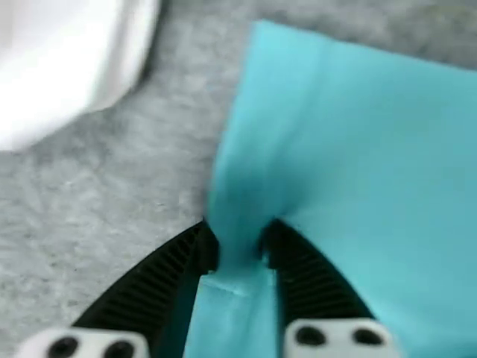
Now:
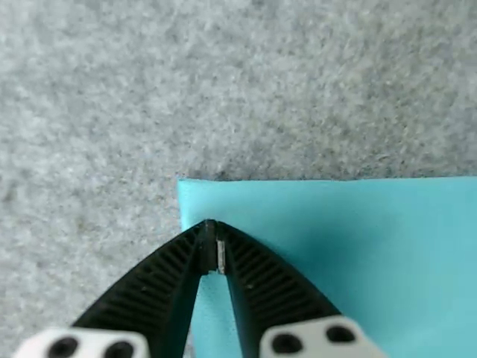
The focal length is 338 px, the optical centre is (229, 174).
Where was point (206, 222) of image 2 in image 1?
moved
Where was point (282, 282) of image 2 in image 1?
on the gripper
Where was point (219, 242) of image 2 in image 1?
moved
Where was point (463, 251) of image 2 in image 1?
out of view
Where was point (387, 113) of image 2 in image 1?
out of view
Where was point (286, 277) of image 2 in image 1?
on the gripper
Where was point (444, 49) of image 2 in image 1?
out of view
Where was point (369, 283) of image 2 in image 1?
out of view
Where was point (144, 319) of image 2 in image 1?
on the gripper
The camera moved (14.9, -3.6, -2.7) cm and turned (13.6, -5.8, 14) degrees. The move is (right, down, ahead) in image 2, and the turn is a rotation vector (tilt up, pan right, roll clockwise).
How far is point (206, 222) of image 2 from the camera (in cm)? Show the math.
Same point in image 1: it moved, so can't triangulate
Estimated depth ≈ 11.6 cm
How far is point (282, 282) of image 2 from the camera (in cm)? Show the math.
Same point in image 1: it moves with the camera, so can't triangulate
Estimated depth ≈ 9.4 cm
